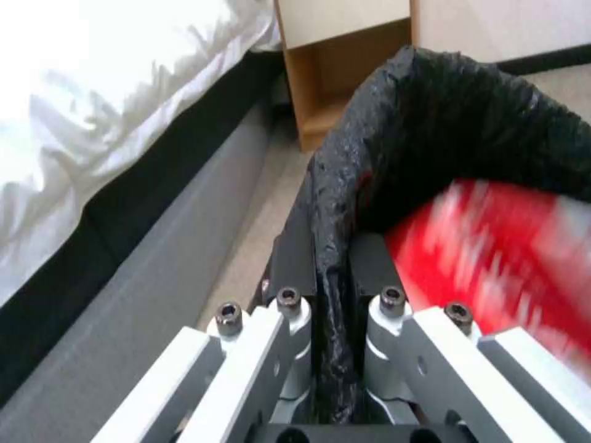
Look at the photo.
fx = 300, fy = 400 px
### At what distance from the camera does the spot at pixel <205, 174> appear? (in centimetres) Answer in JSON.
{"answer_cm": 72.7}

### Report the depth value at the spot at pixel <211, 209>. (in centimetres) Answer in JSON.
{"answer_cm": 73.8}

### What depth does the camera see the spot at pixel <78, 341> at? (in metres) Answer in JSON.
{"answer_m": 0.447}

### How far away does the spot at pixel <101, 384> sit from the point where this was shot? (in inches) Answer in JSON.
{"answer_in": 18.8}

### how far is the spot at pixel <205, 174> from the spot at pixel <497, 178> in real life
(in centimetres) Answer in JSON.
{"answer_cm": 65.0}

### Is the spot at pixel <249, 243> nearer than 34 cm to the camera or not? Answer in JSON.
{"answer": false}

